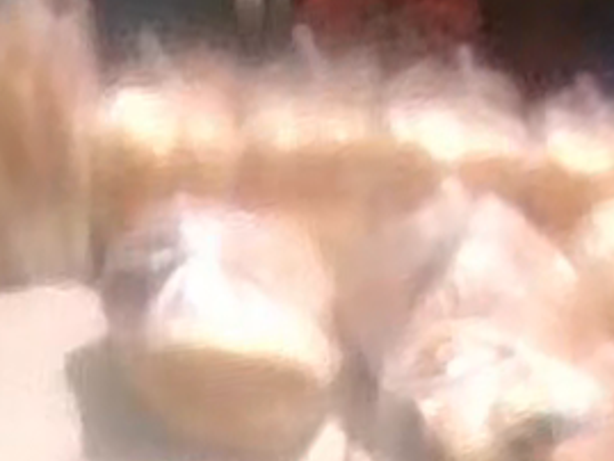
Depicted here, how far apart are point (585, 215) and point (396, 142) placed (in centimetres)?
20.4

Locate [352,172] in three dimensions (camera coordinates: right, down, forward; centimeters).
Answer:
(4.6, -5.9, 175.3)

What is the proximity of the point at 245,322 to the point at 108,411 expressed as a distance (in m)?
0.180

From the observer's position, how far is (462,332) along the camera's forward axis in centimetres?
140.8

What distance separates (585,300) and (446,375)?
23.4cm

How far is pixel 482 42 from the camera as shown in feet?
5.869

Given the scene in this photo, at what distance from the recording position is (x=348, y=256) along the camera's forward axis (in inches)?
66.25

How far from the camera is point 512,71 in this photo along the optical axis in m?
1.804

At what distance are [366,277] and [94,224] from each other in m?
0.359

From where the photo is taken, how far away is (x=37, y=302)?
6.163 feet

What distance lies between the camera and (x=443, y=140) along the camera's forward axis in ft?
5.645

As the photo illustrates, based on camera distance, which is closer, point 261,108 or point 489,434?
point 489,434

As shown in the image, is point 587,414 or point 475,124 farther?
point 475,124

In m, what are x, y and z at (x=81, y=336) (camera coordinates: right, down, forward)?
(-0.235, 0.111, 1.800)

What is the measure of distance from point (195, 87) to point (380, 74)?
8.88 inches

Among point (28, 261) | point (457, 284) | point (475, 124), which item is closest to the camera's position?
point (457, 284)

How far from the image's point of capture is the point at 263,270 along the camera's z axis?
160.9 cm

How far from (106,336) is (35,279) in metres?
0.195

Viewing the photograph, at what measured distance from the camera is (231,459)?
1.696 metres

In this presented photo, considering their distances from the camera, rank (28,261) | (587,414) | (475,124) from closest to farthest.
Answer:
(587,414), (475,124), (28,261)

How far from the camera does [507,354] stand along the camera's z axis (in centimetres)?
139.6

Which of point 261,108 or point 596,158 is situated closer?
point 596,158

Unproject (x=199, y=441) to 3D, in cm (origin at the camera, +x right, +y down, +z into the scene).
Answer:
(-10.6, 20.8, 169.7)
